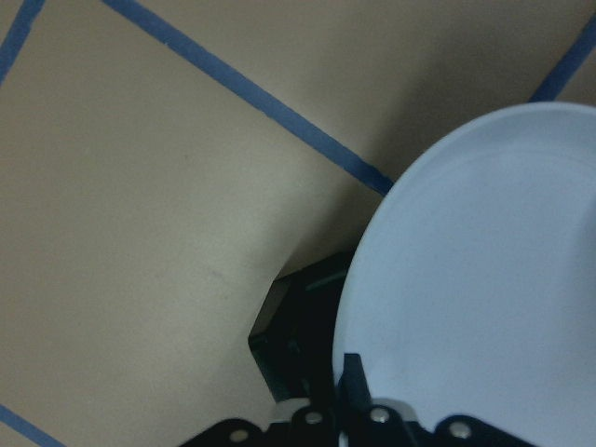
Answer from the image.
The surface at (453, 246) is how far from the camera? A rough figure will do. Its depth is about 18 cm.
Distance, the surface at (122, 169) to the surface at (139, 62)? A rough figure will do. Approximately 5 cm.
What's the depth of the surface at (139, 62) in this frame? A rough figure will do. It's roughly 21 cm from the lens.
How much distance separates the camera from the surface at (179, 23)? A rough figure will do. Approximately 21 cm.
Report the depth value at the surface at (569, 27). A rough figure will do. 20 cm or so.
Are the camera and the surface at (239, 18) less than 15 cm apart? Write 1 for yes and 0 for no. 0
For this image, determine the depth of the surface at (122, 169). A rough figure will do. It's 22 cm away.
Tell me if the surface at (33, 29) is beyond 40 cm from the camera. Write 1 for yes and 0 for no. 0
